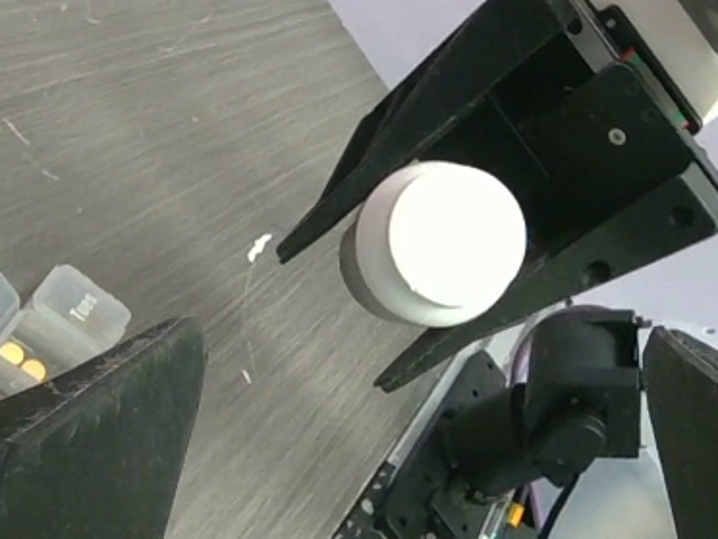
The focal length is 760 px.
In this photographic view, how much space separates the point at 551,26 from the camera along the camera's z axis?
0.712 ft

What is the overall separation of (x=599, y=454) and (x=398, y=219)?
0.902 feet

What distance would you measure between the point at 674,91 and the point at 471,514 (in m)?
0.343

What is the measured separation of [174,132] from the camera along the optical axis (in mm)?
472

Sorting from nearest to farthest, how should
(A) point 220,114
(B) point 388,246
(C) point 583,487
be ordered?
(B) point 388,246
(A) point 220,114
(C) point 583,487

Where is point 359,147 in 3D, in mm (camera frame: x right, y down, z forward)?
(1, -46, 286)

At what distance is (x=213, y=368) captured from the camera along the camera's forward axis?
0.411m

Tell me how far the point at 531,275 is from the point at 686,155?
6.1 cm

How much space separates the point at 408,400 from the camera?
1.682 feet

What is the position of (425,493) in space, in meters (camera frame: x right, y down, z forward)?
(0.042, 0.138, 0.469)

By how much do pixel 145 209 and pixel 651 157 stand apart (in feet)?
0.945

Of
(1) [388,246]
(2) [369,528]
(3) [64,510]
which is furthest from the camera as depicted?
(2) [369,528]

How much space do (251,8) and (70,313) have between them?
0.341 meters

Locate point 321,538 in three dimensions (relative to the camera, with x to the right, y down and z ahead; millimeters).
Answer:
(-19, 142, 408)

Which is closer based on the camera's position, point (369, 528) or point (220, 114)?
point (369, 528)

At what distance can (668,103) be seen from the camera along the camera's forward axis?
22.4 centimetres

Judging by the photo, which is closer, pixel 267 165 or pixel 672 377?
pixel 672 377

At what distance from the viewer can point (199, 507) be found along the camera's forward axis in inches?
14.47

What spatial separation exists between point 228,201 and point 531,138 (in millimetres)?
269

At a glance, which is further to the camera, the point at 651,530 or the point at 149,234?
the point at 651,530

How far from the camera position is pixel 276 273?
1.573ft

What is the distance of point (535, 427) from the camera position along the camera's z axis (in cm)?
43.8

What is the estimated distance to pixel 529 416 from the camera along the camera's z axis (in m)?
0.435
